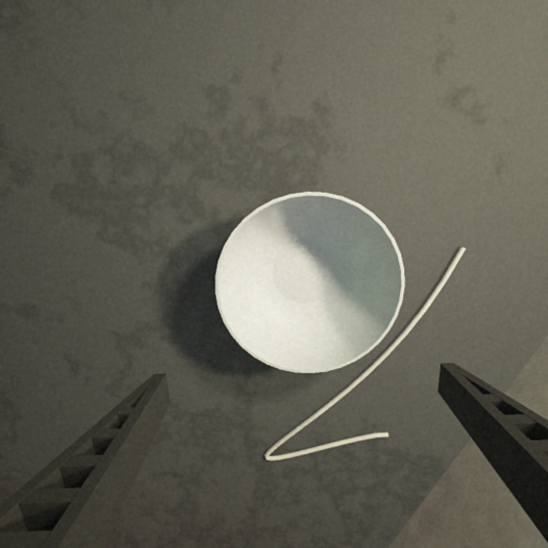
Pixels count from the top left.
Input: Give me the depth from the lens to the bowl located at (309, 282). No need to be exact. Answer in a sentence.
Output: In camera coordinates, the bowl located at (309, 282) has a depth of 15 in.
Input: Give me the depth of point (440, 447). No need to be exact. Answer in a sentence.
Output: In camera coordinates, point (440, 447) has a depth of 18 in.
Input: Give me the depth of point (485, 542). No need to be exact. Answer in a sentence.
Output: In camera coordinates, point (485, 542) has a depth of 22 in.
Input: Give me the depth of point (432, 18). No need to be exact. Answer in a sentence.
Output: In camera coordinates, point (432, 18) has a depth of 13 in.
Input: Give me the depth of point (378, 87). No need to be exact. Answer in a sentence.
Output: In camera coordinates, point (378, 87) has a depth of 13 in.
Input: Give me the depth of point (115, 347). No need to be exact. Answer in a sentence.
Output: In camera coordinates, point (115, 347) has a depth of 17 in.
